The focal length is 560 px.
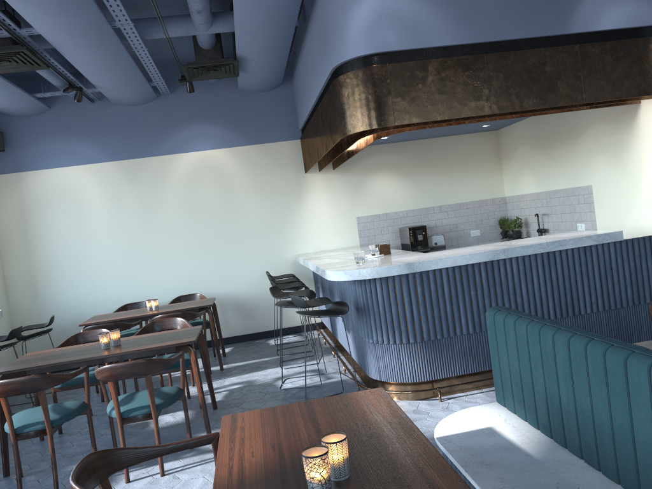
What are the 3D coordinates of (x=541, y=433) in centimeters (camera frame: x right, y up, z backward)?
(95, -84, -250)

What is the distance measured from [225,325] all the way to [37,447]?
11.1 ft

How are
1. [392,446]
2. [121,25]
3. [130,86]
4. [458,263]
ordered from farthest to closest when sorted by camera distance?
[130,86] > [121,25] > [458,263] > [392,446]

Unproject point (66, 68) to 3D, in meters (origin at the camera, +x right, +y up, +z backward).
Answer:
(-3.33, 2.26, -7.25)

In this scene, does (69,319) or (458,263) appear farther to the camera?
(69,319)

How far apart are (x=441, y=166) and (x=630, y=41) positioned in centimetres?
350

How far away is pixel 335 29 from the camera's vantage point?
4720 mm

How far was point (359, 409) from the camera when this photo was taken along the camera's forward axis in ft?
7.34

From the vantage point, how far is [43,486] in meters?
3.80

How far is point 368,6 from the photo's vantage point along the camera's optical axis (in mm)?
4544

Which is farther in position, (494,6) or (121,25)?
(121,25)

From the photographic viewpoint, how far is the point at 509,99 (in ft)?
15.5

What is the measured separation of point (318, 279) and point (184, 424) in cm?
309

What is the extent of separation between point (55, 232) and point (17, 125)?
1465mm

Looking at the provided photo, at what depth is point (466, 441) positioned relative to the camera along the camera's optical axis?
99.2 inches

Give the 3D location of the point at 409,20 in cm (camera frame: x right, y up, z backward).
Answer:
(67, 182, -458)

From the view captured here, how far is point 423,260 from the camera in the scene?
4.43 metres

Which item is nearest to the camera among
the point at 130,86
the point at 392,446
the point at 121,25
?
the point at 392,446

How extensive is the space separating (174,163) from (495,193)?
4602 mm

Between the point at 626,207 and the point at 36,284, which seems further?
the point at 36,284

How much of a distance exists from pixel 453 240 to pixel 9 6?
6.05m

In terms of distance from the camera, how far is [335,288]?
5.95 meters

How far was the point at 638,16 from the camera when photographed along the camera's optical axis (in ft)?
16.0
